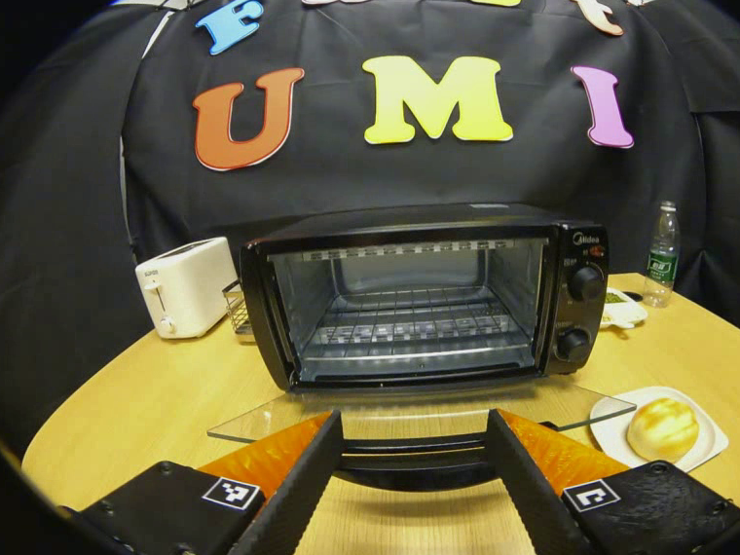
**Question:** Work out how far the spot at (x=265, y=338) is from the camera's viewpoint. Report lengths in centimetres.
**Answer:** 27.1 centimetres

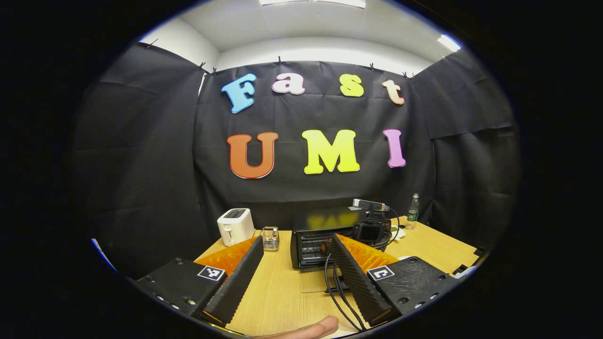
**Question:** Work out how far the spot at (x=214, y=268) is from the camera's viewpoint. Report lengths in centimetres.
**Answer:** 6.4 centimetres

